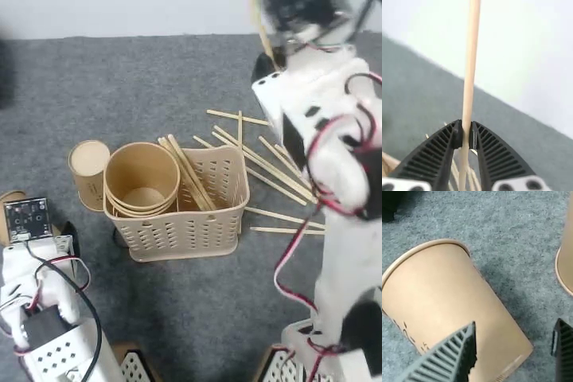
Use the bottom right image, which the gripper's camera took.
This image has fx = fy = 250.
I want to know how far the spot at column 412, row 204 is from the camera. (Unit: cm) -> 30.4 cm
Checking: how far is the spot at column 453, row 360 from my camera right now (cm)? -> 9.8 cm
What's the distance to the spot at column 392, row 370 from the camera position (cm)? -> 21.3 cm
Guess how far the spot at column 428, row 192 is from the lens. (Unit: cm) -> 30.6 cm
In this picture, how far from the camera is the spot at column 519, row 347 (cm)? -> 14.6 cm
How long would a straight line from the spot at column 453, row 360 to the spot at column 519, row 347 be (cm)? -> 5.9 cm
